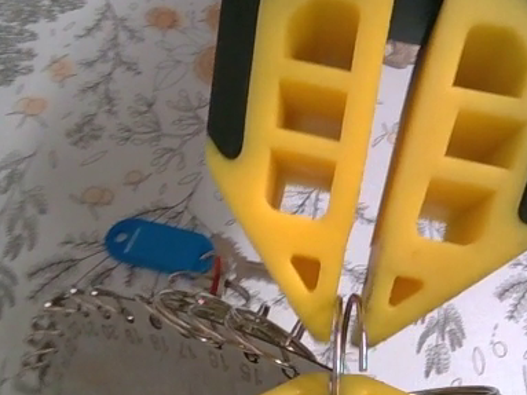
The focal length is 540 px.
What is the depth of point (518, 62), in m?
0.082
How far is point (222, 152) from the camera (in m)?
0.085
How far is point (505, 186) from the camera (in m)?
0.083
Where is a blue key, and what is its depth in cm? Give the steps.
Pixel: (158, 245)
Edges: (108, 231), (222, 267)
Apparent size = √((222 − 108)² + (267 − 231)²) = 120 px
Physical size ≈ 5.4 cm
Depth = focal length × physical size / apparent size = 540 × 5.4 / 120 = 24.3 cm
